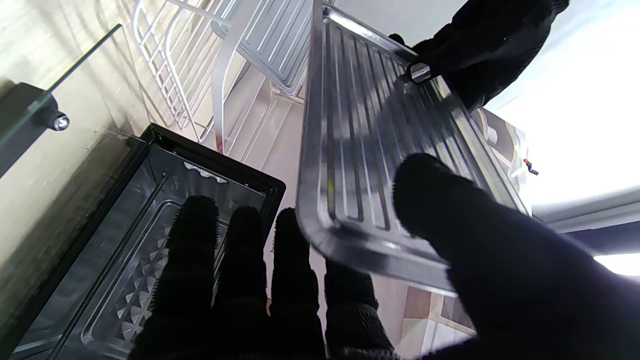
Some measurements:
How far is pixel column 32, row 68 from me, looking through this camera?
6.4 inches
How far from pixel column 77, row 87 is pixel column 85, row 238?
5.3 inches
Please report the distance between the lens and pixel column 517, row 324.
1.9 inches
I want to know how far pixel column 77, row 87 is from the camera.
8.1 inches
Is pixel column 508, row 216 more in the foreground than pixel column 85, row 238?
Yes
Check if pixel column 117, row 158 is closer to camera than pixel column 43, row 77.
No
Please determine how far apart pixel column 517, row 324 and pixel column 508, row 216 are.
0.8 inches
